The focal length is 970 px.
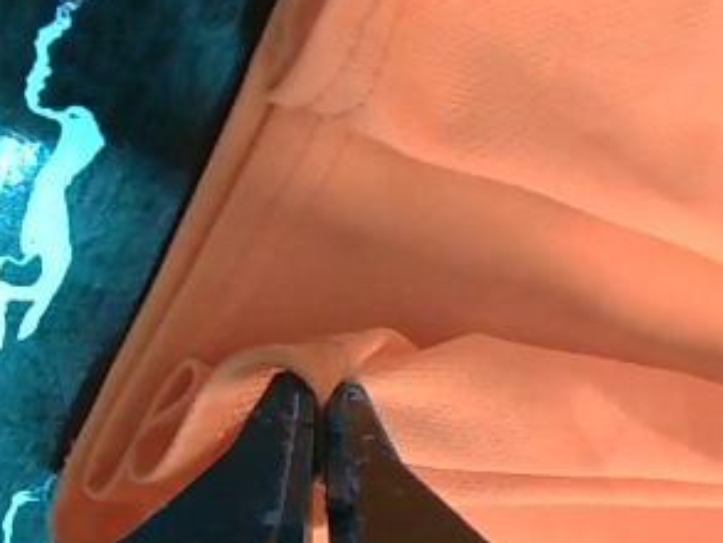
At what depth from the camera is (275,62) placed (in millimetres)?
145

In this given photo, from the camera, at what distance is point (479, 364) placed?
0.177 metres

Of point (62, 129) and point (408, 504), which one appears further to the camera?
point (62, 129)

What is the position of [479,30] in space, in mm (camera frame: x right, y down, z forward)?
(18, -37, 149)

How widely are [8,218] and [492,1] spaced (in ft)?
0.270

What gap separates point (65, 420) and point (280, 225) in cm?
5.8

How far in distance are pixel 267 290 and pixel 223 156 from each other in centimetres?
2.6

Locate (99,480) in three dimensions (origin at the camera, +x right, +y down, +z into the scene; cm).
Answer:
(-4.9, 3.9, 18.0)

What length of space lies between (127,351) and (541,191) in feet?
0.264

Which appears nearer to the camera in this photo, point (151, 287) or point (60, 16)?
point (60, 16)

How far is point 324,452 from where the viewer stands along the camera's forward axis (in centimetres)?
11.5

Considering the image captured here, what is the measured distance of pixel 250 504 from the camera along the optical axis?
0.092 metres

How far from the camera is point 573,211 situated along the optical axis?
0.600ft

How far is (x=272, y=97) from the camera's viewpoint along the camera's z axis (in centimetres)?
14.7

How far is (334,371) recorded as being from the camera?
0.503ft

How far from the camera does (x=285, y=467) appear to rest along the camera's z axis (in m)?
0.103

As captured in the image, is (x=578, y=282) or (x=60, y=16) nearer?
(x=60, y=16)

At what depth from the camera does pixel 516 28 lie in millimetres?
151

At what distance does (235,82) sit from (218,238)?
0.091 ft

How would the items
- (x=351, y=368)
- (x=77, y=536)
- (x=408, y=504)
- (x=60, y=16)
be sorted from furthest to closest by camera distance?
(x=77, y=536) > (x=351, y=368) > (x=60, y=16) > (x=408, y=504)

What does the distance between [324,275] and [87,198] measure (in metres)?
0.043

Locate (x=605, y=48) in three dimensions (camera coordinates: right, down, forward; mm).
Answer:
(40, -37, 158)

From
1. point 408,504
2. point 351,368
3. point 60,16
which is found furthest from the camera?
point 351,368
